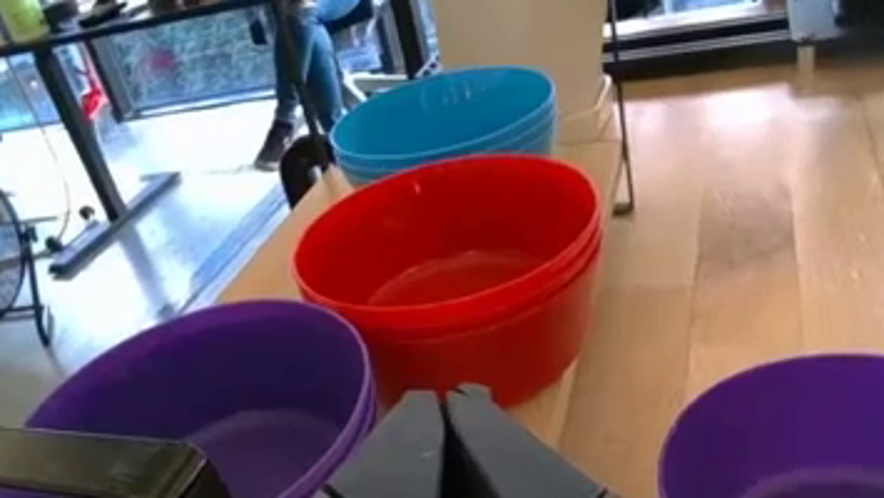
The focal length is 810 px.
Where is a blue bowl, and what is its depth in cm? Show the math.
Pixel: (454, 113)
Opposite edges: (331, 138), (554, 95)
Size in the image = √((554 − 331)² + (138 − 95)²) = 227 px
Real size ≈ 12.2 cm
Depth = focal length × real size / size in the image = 810 × 12.2 / 227 = 43.5 cm
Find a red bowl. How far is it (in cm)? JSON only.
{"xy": [454, 240], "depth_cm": 37.1}
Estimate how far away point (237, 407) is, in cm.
30.7
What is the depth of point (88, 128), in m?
3.084
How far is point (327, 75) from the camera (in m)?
2.989
